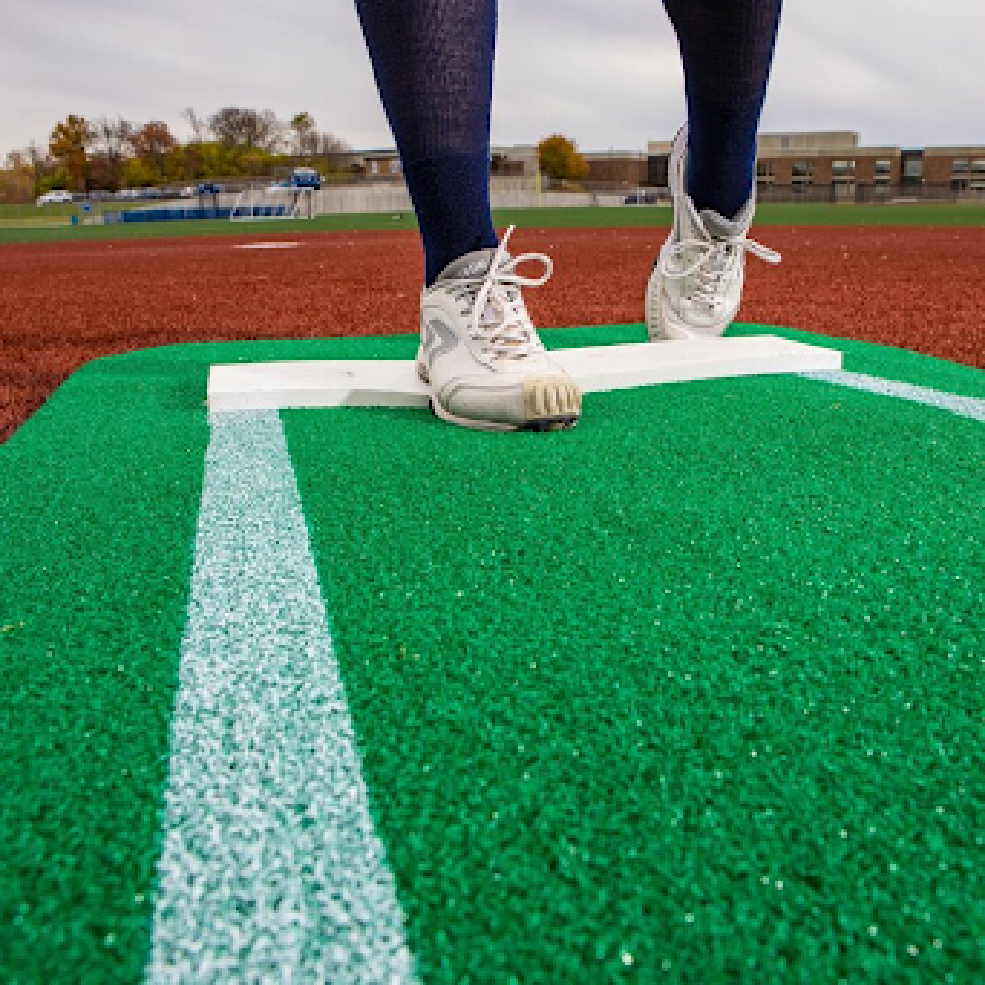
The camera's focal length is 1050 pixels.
1. Which one's further back, the athletic shoe at pixel [698, 263] or the point at [914, 842]?
Options: the point at [914, 842] | the athletic shoe at pixel [698, 263]
the athletic shoe at pixel [698, 263]
2. From the camera, how far is the point at [568, 761]?
Options: 17.2 inches | 11.2 inches
17.2 inches
3. Estimate how far from the lens the white pitching rubber is.
Options: 23.7 inches | 68.9 inches | 40.4 inches | 117.5 inches
40.4 inches
